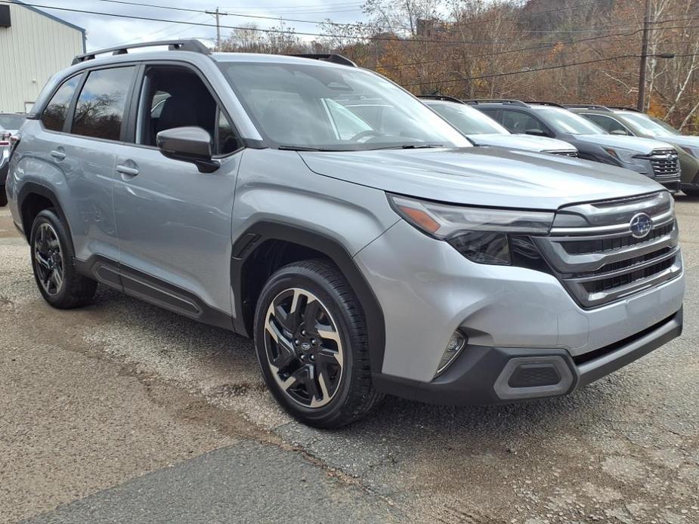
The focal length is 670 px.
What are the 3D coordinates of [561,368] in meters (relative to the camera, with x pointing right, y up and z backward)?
(0.81, -0.41, -2.56)

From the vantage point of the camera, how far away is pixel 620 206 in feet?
8.97

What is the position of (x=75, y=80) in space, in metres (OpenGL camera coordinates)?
(-1.99, 1.32, -4.83)

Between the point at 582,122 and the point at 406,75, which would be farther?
the point at 406,75

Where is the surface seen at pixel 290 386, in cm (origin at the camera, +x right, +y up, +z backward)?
(-28, -58, -311)

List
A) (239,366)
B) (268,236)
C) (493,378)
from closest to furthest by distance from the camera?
(493,378) → (268,236) → (239,366)

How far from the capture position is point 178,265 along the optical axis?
3646 millimetres

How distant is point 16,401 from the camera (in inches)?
134

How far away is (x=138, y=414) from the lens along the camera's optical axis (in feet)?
10.7

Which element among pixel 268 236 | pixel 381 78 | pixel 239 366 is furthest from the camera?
pixel 381 78

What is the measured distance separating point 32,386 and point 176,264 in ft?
3.33

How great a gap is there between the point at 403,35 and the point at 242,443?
48782 millimetres

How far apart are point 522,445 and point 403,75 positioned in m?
47.3

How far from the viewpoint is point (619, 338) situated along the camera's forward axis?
2.75 m

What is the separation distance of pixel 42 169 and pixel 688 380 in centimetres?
443

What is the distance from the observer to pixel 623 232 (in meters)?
2.71

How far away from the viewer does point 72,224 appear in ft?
14.8

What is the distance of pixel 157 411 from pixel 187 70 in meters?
1.91

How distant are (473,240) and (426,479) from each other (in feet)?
3.20

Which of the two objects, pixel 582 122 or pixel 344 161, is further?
pixel 582 122

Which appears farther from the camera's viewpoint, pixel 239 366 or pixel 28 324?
pixel 28 324

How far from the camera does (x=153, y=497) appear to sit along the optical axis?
2.54 m

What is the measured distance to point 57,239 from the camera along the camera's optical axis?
15.6ft
